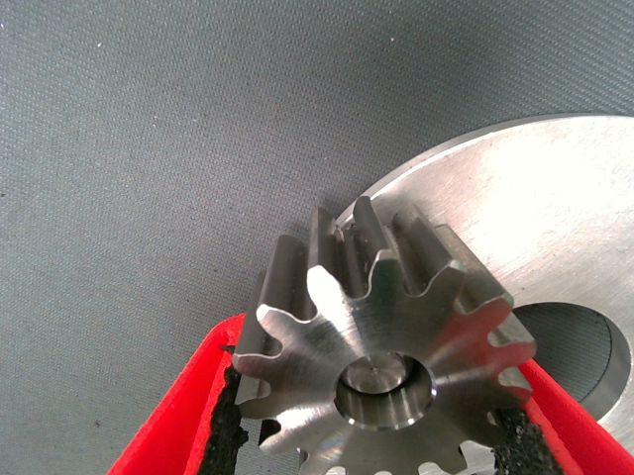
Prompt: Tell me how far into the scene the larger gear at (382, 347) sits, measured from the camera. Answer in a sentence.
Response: From the viewpoint of this photo, the larger gear at (382, 347) is 6.4 cm away.

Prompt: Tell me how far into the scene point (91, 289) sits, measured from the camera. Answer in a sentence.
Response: From the viewpoint of this photo, point (91, 289) is 10.1 cm away.

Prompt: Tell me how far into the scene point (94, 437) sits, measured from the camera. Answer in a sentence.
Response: From the viewpoint of this photo, point (94, 437) is 12.4 cm away.

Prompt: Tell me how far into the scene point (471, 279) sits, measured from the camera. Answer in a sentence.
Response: From the viewpoint of this photo, point (471, 279) is 6.6 cm away.

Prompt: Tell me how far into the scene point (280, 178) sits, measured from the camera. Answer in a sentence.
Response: From the viewpoint of this photo, point (280, 178) is 8.9 cm away.

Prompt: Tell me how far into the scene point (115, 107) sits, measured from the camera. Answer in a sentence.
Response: From the viewpoint of this photo, point (115, 107) is 8.3 cm away.

